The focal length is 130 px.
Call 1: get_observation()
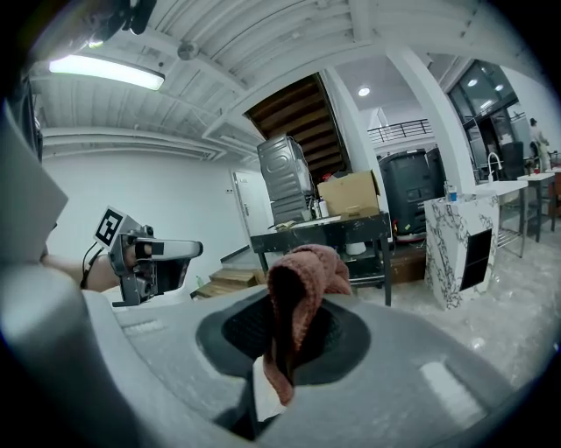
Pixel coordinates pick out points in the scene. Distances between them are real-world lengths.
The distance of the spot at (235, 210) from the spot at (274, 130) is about 2.0 metres.
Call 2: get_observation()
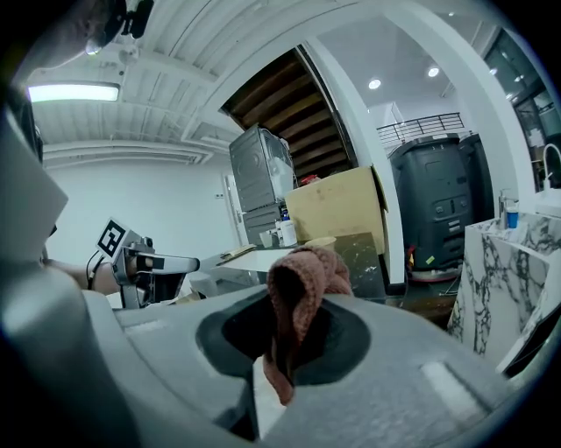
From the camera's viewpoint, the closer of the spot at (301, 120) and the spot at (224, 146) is the spot at (301, 120).
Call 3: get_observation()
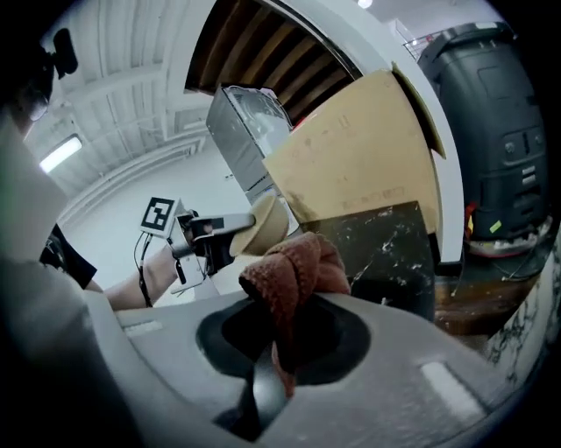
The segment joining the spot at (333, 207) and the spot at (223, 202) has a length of 2.5 metres.
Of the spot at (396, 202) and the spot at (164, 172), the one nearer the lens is the spot at (396, 202).
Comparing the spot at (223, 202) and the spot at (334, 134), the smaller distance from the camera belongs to the spot at (334, 134).
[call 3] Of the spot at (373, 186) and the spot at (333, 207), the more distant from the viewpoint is the spot at (333, 207).
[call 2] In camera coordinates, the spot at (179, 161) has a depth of 2.1 metres.
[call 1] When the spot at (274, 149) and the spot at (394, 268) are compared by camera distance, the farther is the spot at (274, 149).
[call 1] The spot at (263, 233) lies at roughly 1.1 metres from the camera.
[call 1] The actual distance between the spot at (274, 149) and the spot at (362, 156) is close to 1.1 metres.
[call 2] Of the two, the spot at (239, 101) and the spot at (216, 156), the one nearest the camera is the spot at (239, 101).
